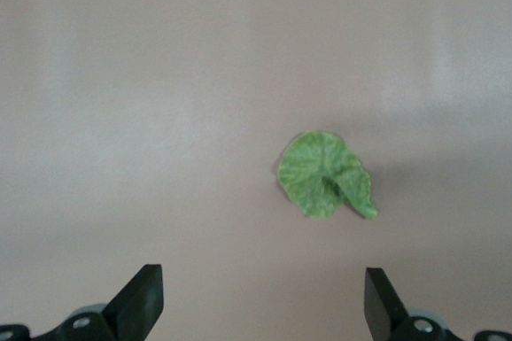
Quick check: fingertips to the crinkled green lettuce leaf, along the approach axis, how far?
It's 29.3 centimetres.
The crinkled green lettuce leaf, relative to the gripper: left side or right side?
Pretty sure it's right.
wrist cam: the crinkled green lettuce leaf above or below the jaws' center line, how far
Estimate: 0.7 centimetres up.
